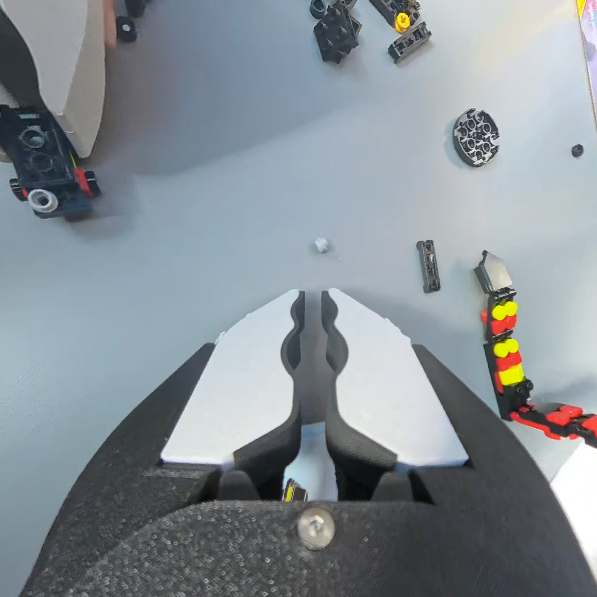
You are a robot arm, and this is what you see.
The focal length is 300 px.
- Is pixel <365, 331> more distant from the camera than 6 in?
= No.
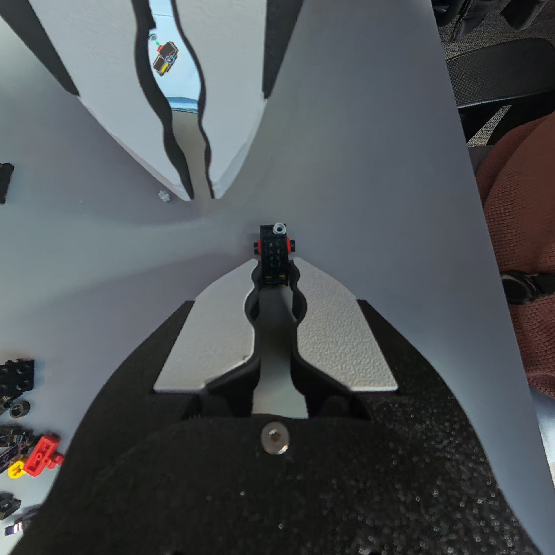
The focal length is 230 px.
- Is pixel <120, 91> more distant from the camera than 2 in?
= Yes.
